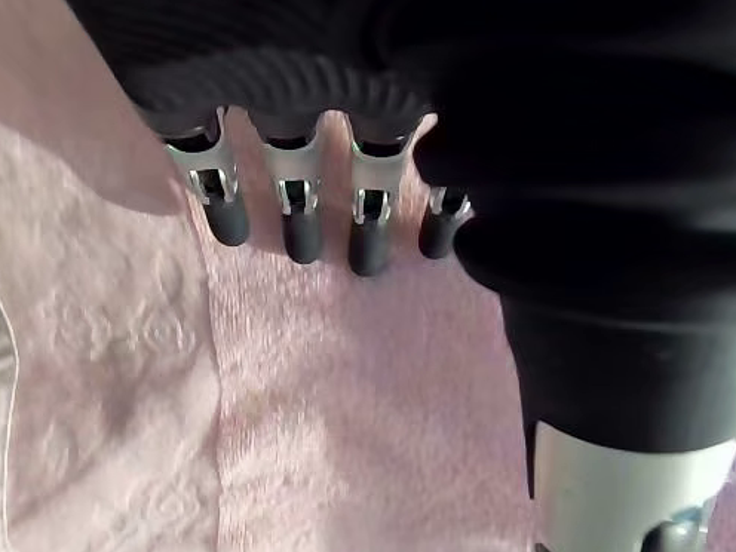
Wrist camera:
Question: How much distance separates the camera from the spot at pixel (485, 273)?
[1] 76 mm
[2] 153 mm
Answer: [1]

Question: How far away from the viewer does the spot at pixel (135, 267) sit?
[1] 101 mm
[2] 208 mm
[3] 49 mm
[4] 427 mm
Answer: [2]

Question: dist the spot at pixel (276, 31) to the spot at pixel (217, 2)?
Answer: 10 mm.

Question: How far is the spot at pixel (485, 273) located from the spot at pixel (73, 55)?
[1] 207 mm
[2] 357 mm
[3] 120 mm
Answer: [1]

Question: Verify: the spot at pixel (520, 353) has smaller depth from the camera than the spot at pixel (73, 55).
[1] Yes
[2] No
Answer: [1]

Question: Estimate the camera's range to the spot at pixel (318, 227).
[1] 290 mm
[2] 186 mm
[3] 119 mm
Answer: [2]

Question: Find the distance between the spot at pixel (217, 2) and the camera.
[1] 111 mm
[2] 163 mm
[3] 75 mm
[4] 240 mm
Answer: [3]

Question: Can you estimate how far the spot at pixel (318, 227) is from the spot at pixel (135, 267)?
[1] 54 mm
[2] 33 mm
[3] 89 mm
[4] 20 mm
Answer: [3]

